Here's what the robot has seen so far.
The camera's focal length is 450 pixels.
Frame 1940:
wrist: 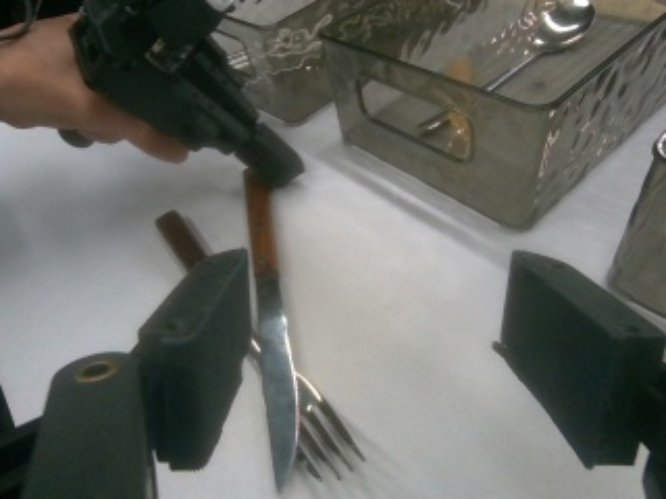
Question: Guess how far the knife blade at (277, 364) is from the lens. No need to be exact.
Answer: approx. 208 millimetres

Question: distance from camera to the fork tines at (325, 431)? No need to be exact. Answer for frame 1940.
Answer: approx. 188 millimetres

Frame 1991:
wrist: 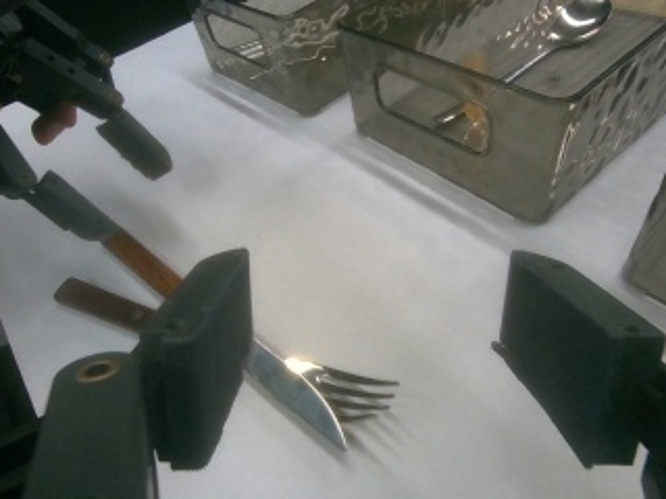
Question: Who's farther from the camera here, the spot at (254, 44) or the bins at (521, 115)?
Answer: the spot at (254, 44)

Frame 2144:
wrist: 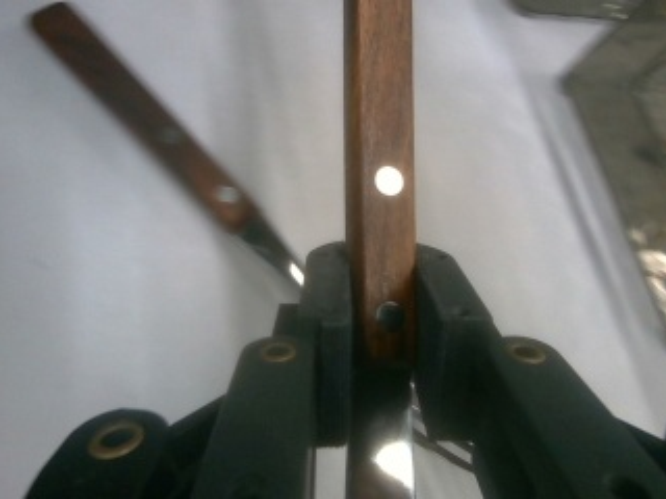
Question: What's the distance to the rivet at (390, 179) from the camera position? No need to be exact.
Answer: approx. 89 millimetres

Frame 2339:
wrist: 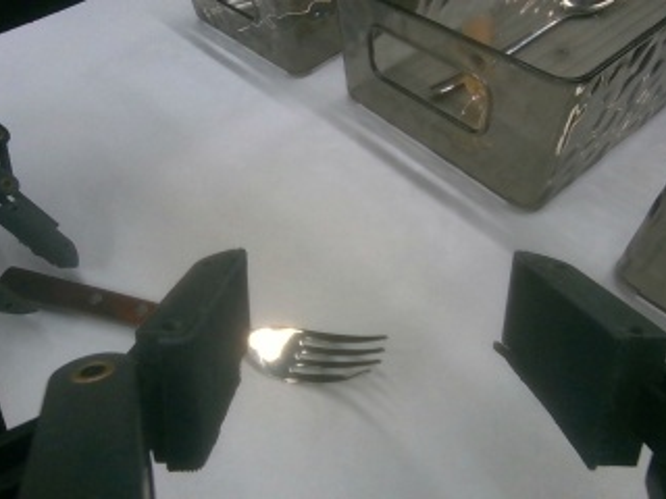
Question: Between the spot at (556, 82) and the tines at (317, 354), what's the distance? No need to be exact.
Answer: approx. 145 millimetres

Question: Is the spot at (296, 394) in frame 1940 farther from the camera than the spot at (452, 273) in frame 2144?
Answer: yes

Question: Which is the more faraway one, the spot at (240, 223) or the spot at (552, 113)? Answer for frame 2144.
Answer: the spot at (552, 113)

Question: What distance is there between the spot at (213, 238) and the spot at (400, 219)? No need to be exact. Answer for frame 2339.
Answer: approx. 100 millimetres

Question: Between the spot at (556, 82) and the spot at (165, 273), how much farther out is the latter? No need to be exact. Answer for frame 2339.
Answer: approx. 65 millimetres

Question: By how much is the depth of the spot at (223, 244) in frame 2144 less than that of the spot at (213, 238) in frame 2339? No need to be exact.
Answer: 97 millimetres

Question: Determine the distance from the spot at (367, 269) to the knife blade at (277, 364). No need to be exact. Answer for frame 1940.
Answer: approx. 70 millimetres

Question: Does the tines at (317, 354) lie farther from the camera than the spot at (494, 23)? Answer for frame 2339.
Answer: no

